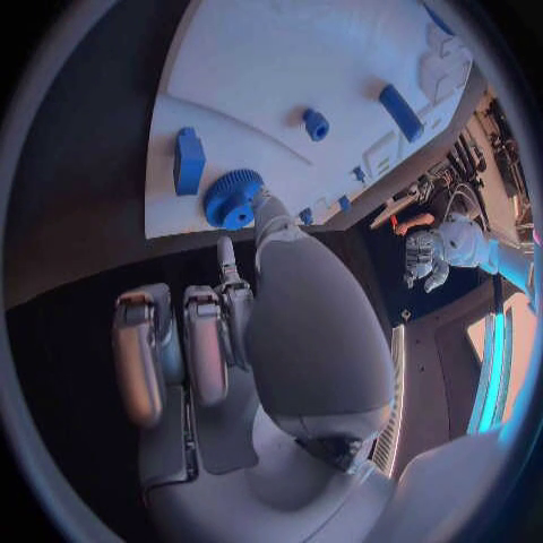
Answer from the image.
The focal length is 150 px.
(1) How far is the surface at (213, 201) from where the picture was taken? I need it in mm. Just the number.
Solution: 115
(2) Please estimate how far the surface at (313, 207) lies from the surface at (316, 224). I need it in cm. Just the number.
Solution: 12.0
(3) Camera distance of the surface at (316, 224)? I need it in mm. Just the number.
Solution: 371
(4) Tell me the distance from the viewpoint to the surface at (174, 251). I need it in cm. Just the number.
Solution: 17.8
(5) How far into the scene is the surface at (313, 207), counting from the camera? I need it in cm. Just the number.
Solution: 25.9
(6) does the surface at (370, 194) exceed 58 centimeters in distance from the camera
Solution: no
